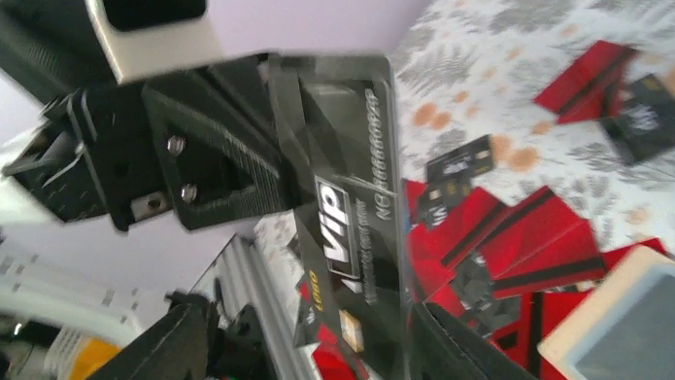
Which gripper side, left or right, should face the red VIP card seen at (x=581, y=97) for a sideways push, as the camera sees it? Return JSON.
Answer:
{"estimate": "right"}
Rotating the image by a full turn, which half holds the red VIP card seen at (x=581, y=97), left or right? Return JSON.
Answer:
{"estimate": "right"}
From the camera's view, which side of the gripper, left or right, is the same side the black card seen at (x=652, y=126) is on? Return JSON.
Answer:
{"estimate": "right"}
